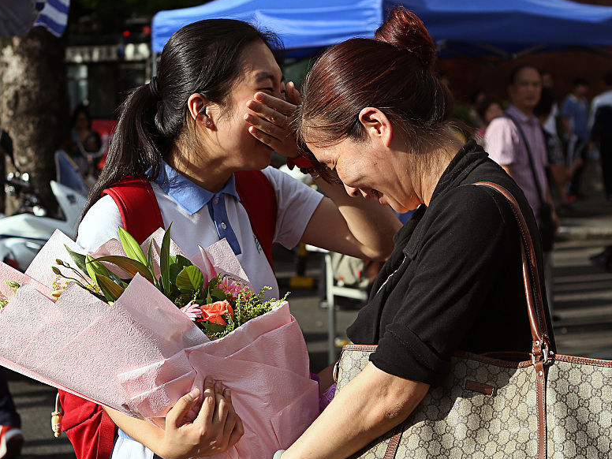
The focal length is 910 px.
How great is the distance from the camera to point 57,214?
23.8 feet

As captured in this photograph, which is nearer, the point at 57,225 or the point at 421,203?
the point at 421,203

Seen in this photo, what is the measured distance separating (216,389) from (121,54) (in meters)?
15.5

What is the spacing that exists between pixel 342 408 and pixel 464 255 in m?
0.38

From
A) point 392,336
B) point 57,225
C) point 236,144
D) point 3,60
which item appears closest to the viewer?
point 392,336

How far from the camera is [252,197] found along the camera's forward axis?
2.47 m

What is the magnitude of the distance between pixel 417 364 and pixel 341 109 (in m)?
0.54

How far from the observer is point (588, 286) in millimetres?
10402

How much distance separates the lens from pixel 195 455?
1.83 meters

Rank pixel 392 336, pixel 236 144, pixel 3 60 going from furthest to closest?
pixel 3 60 → pixel 236 144 → pixel 392 336

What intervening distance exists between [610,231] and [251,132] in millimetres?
8230

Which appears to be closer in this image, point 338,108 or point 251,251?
point 338,108

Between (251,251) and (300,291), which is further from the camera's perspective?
(300,291)

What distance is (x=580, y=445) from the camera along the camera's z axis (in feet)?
5.23

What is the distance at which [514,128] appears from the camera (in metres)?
7.10

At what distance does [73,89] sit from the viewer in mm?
18165

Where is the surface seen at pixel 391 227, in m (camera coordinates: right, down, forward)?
(0.25, -0.01, 2.64)

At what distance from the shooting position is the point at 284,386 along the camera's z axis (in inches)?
75.0

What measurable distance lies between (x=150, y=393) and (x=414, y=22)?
0.92 meters

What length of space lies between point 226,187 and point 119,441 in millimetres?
692

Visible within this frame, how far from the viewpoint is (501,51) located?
29.4ft

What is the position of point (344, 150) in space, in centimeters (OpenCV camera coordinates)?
(8, -16, 188)

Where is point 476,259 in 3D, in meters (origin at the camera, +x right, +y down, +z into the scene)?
(0.31, 0.06, 1.65)
